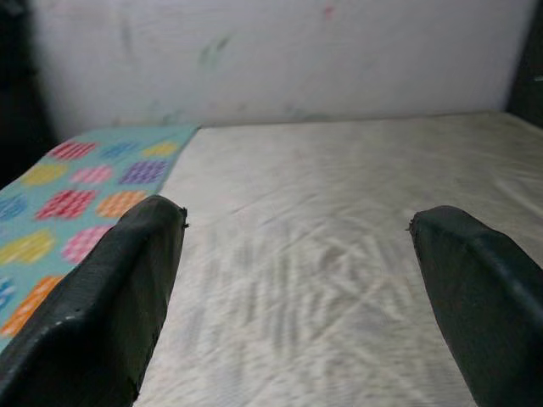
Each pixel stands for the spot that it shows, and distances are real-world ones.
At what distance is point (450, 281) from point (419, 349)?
49.5cm

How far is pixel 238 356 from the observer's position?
512 millimetres

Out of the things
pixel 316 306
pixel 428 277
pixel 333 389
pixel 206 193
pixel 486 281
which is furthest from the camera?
pixel 206 193

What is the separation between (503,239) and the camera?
7.4cm

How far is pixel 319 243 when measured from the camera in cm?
72.3

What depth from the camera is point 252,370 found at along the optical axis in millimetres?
492

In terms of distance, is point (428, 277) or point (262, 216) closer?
point (428, 277)

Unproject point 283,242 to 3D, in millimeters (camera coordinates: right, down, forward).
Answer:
(26, 86, 735)

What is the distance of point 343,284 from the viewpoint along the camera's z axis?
0.62 metres

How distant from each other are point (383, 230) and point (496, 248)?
0.71 metres

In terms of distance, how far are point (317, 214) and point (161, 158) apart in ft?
1.92

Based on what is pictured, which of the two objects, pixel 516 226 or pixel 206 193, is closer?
pixel 516 226

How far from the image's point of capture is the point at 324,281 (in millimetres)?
631

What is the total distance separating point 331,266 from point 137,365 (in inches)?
24.22

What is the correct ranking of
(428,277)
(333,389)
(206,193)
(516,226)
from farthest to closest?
1. (206,193)
2. (516,226)
3. (333,389)
4. (428,277)

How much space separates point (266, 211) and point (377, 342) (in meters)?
0.41

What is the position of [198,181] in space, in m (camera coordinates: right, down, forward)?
(-0.208, -0.059, 0.991)

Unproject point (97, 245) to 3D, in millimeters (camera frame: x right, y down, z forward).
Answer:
(-35, 9, 70)

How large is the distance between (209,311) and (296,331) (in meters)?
0.15

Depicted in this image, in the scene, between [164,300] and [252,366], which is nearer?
[164,300]

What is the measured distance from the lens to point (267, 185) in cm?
94.7

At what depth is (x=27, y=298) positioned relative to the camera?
2.118 ft

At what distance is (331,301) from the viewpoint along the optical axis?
0.59 meters
